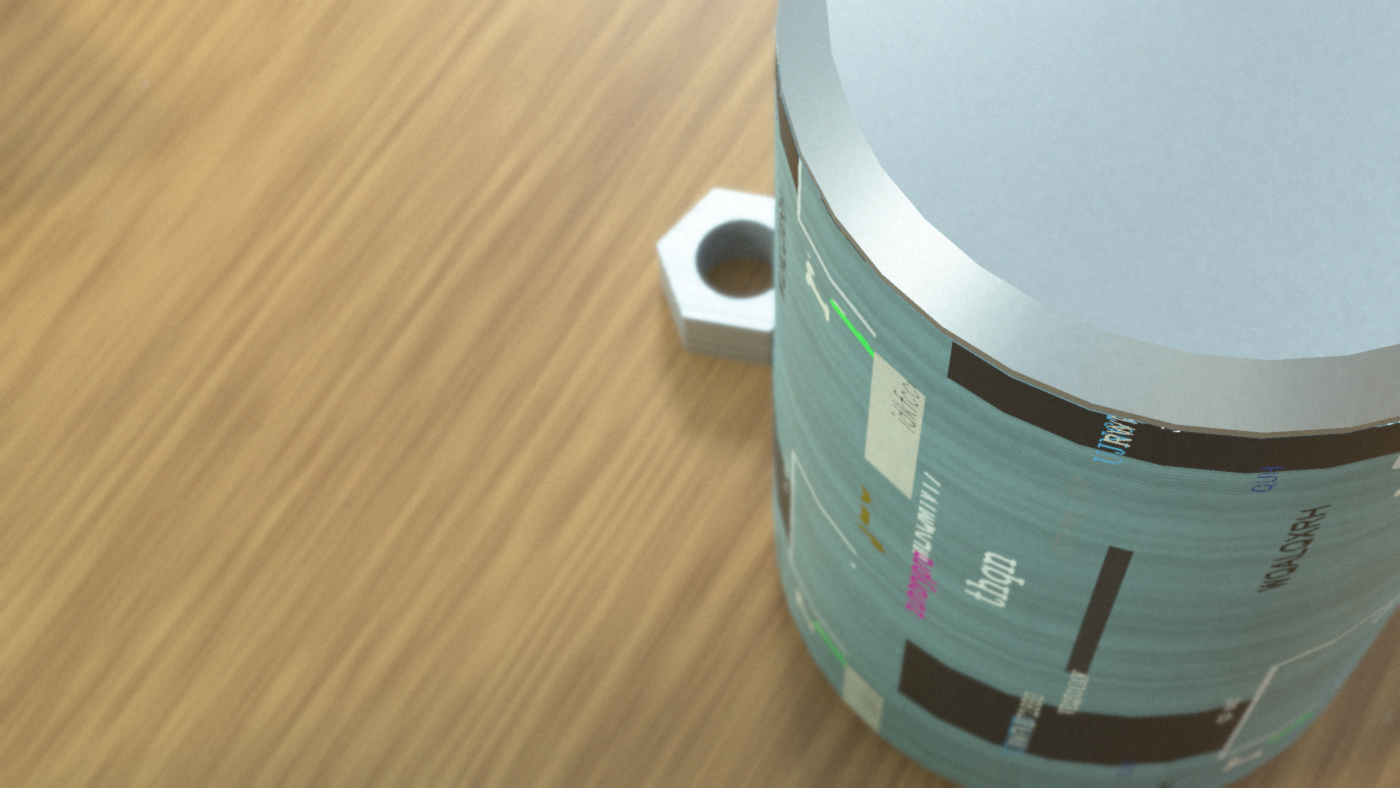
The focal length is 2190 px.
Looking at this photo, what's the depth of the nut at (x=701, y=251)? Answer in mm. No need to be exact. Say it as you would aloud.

Two hundred eighty-seven millimetres

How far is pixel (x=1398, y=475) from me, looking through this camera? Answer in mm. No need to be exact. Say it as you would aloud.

One hundred seventy-five millimetres

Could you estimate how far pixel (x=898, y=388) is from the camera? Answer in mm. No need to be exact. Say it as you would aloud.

One hundred eighty-three millimetres

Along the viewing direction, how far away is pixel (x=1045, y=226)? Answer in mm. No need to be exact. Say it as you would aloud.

One hundred sixty-seven millimetres

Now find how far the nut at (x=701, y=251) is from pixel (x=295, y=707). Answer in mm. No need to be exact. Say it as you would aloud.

Seventy-eight millimetres

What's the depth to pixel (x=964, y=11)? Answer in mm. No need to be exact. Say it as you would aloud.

One hundred seventy-seven millimetres

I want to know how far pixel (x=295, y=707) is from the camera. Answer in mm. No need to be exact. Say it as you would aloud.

Two hundred sixty-seven millimetres

